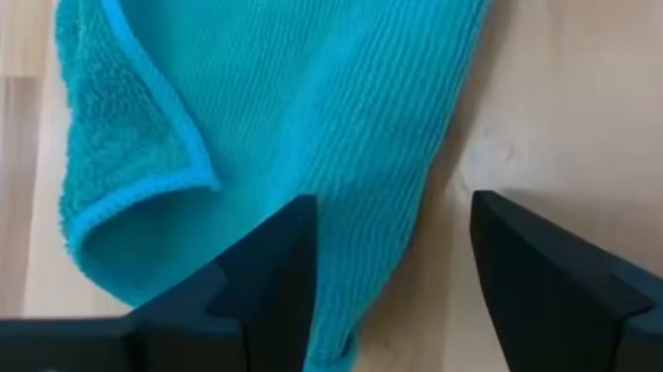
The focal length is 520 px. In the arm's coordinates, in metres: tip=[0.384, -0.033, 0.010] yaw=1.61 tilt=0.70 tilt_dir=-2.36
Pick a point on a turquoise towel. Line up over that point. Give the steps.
Turquoise towel: pixel (272, 7)
Going straight down, the gripper lands at: (406, 215)
Gap right in the picture: about -0.038 m
Gap up in the picture: about 0.057 m
Picture right, in the arm's axes = (cos(yaw), sin(yaw)) = (cos(1.61), sin(1.61)) = (-0.039, 0.999)
Picture up, in the arm's axes = (-sin(yaw), cos(yaw)) = (-0.999, -0.039)
Move = gap right * picture right + gap up * picture up = -0.038 * (-0.039, 0.999) + 0.057 * (-0.999, -0.039) = (-0.055, -0.040) m
Target = tip + move = (0.384, -0.033) + (-0.055, -0.040) = (0.329, -0.073) m
Distance to move = sqrt((-0.055)^2 + (-0.040)^2) = 0.068 m
Lined up before the move (within 0.02 m)? 0.068 >= 0.02, so no
